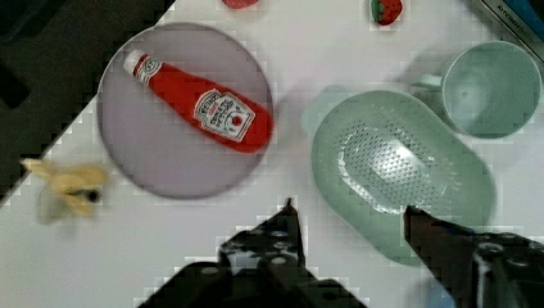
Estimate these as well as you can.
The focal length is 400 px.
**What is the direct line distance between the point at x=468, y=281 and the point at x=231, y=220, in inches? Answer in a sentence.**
distance from the point at x=468, y=281 to the point at x=231, y=220 is roughly 18.7 in

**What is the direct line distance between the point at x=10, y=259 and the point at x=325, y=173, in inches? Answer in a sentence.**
distance from the point at x=10, y=259 to the point at x=325, y=173 is roughly 18.1 in

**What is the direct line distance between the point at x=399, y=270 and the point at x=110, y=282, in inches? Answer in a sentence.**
distance from the point at x=399, y=270 to the point at x=110, y=282 is roughly 16.6 in

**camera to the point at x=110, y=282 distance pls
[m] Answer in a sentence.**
The point at x=110, y=282 lies at roughly 0.566 m from the camera.

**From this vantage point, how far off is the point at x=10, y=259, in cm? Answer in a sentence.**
The camera is separated from the point at x=10, y=259 by 55.7 cm.

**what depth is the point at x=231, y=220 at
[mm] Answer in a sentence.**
The depth of the point at x=231, y=220 is 581 mm.

